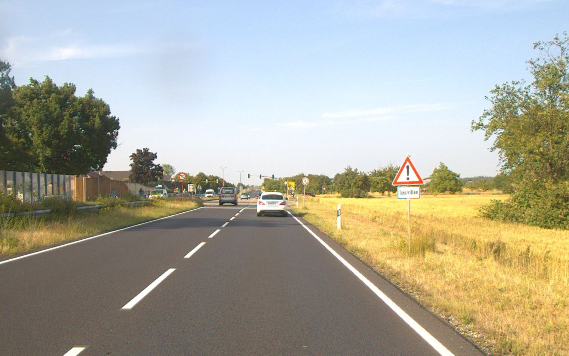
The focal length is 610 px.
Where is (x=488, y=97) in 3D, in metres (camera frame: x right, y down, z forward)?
(9.95, -3.74, 29.67)

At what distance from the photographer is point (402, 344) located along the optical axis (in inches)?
244

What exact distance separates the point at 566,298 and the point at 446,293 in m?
1.70

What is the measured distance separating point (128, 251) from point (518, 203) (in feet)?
68.3

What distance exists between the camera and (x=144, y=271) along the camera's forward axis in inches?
453

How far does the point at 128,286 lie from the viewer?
9.65 m

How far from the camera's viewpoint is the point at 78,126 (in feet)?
234

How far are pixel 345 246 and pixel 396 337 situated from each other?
11000 millimetres

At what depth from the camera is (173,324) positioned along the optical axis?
22.7 feet

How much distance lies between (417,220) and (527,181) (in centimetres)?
613

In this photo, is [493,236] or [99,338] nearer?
[99,338]

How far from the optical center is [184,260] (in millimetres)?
13198

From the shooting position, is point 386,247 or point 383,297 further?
point 386,247

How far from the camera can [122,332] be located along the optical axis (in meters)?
6.50

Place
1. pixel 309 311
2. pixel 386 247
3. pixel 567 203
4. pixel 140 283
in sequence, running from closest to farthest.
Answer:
pixel 309 311 → pixel 140 283 → pixel 386 247 → pixel 567 203

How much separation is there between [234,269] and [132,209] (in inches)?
934

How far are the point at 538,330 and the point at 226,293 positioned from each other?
14.4 ft

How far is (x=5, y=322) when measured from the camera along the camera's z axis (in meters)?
6.96

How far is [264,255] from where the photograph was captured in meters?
14.3

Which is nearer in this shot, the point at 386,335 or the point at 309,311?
the point at 386,335

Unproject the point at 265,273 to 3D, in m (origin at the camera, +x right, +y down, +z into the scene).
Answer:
(-0.35, 1.71, 11.39)

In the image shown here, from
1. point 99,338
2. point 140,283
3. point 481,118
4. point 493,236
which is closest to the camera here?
point 99,338

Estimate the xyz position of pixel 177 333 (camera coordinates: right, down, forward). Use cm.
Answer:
(-115, 160, 649)
